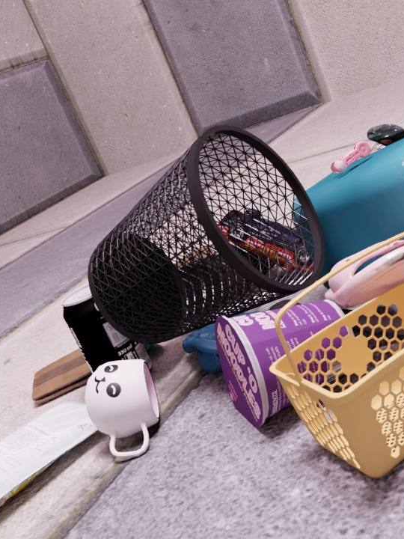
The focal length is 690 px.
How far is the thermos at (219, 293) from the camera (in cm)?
108.8
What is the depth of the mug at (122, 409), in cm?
80.1
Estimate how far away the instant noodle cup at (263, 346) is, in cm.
74.4
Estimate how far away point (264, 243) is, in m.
1.05
